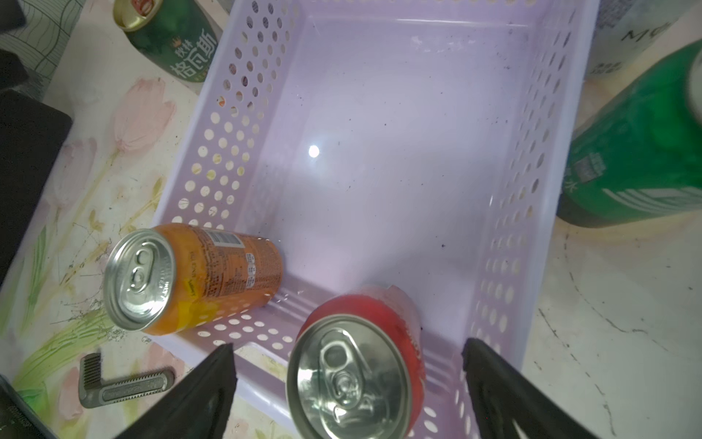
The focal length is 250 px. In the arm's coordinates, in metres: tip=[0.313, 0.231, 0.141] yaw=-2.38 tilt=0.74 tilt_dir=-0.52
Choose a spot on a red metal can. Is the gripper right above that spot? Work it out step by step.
Red metal can: at (357, 372)
Where the gripper would land: (354, 348)
Offset right in the picture ≈ 0.001 m
Offset up in the picture ≈ -0.009 m
Picture right, in the arm's axes = (cos(yaw), sin(yaw)) = (cos(-2.38), sin(-2.38)) = (-0.724, -0.690)
Picture up, in the arm's axes = (-sin(yaw), cos(yaw)) = (0.690, -0.724)
Move = offset right × picture right + offset up × picture up = 0.001 × (-0.724, -0.690) + (-0.009) × (0.690, -0.724) = (-0.007, 0.006) m
Goal = tip + move = (0.313, 0.231) + (-0.007, 0.006) = (0.306, 0.237) m
Distance to move = √((-0.007)² + 0.006²) = 0.009 m
Lined up (within 0.02 m)? 0.009 < 0.02, so yes
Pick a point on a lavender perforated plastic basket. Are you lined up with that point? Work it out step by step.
Lavender perforated plastic basket: at (379, 132)
Where the gripper would land: (354, 348)
Offset right in the picture ≈ -0.001 m
Offset up in the picture ≈ 0.157 m
Picture right, in the arm's axes = (cos(yaw), sin(yaw)) = (cos(-2.38), sin(-2.38)) = (-0.724, -0.690)
Picture up, in the arm's axes = (-sin(yaw), cos(yaw)) = (0.690, -0.724)
Move = offset right × picture right + offset up × picture up = -0.001 × (-0.724, -0.690) + 0.157 × (0.690, -0.724) = (0.109, -0.113) m
Goal = tip + move = (0.313, 0.231) + (0.109, -0.113) = (0.422, 0.118) m
Distance to move = √(0.109² + (-0.113)²) = 0.157 m
Lined up (within 0.02 m)? 0.157 ≥ 0.02, so no
